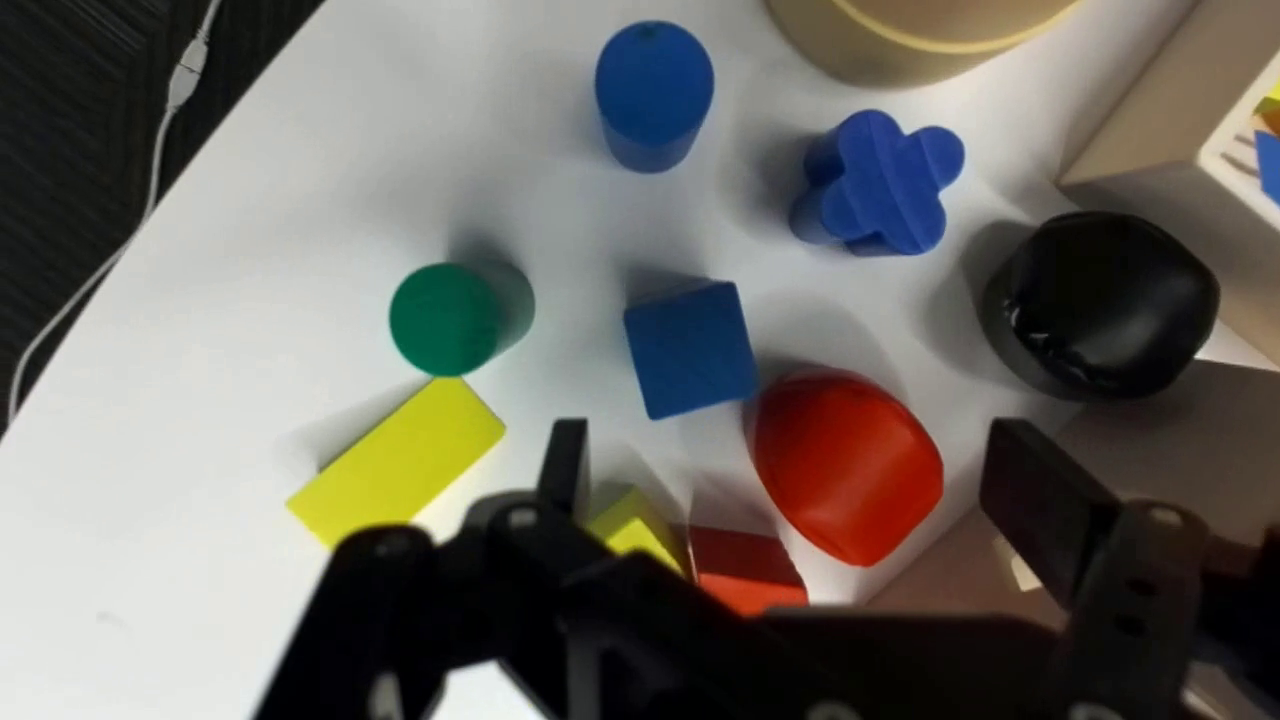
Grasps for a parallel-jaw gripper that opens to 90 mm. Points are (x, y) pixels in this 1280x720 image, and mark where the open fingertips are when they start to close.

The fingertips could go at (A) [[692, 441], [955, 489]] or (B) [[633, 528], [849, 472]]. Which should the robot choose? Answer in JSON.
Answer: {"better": "A", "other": "finger_hits_object"}

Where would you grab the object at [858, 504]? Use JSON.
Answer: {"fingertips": [[722, 501], [932, 386]]}

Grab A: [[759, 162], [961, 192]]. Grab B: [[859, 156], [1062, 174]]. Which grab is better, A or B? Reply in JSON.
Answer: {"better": "A", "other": "finger_hits_object"}

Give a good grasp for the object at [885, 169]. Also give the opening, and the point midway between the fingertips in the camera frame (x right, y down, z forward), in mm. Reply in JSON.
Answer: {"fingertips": [[743, 155], [976, 206]], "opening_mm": 76, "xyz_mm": [68, -57, 232]}

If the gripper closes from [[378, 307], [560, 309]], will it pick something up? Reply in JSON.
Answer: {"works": true}

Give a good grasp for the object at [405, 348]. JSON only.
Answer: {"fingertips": [[440, 228], [499, 393]]}

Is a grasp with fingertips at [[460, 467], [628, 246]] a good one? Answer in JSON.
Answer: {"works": false, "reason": "slips"}

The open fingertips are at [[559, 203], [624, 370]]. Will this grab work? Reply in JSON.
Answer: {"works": false, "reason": "finger_hits_object"}

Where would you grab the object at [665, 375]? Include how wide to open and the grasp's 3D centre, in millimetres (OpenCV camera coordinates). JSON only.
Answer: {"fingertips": [[596, 361], [769, 318]], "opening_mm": 53, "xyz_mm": [11, -7, 217]}

